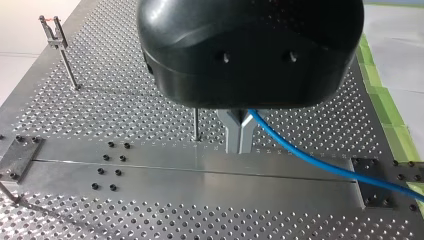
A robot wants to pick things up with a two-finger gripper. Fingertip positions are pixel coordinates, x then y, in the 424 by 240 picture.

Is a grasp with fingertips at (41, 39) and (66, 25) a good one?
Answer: Yes

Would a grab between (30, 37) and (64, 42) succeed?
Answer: No

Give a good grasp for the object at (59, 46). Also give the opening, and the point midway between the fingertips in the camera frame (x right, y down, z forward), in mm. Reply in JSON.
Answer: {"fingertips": [[44, 38], [62, 26]], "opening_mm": 46, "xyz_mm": [-304, -184, 575]}

